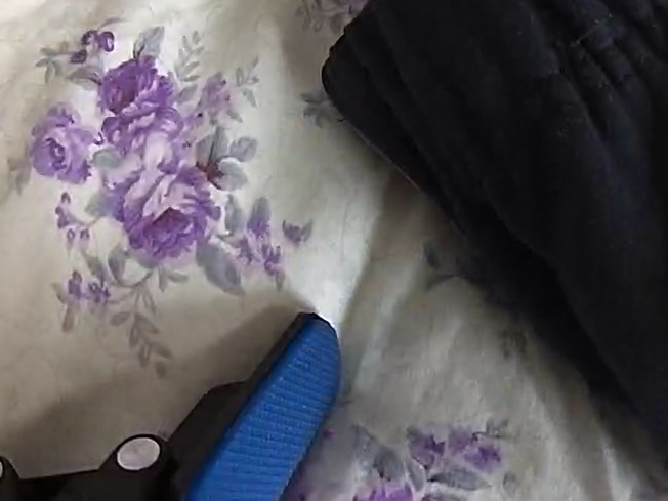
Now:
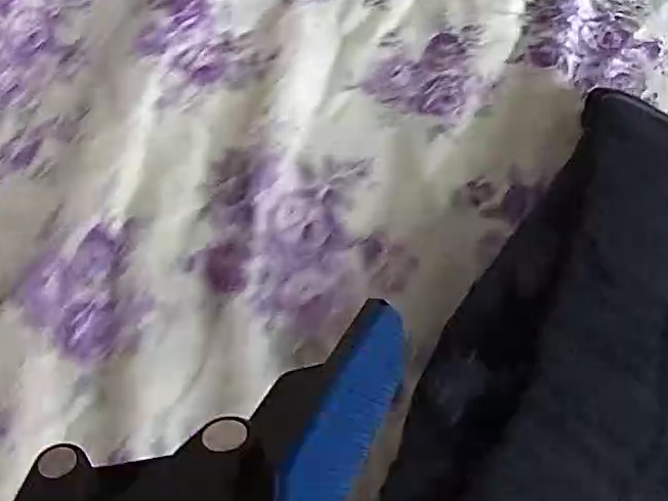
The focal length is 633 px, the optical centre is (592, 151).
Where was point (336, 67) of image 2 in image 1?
out of view
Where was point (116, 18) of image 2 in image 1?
out of view
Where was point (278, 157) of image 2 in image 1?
out of view
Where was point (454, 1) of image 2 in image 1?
out of view
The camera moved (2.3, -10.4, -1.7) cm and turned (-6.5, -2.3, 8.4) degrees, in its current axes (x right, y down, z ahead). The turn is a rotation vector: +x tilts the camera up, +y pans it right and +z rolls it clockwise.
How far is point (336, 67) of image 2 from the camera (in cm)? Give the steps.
Same point in image 1: out of view, so can't triangulate
Depth by eye: about 22.6 cm
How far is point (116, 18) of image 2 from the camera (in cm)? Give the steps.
Same point in image 1: out of view, so can't triangulate
Depth by eye: about 19.0 cm
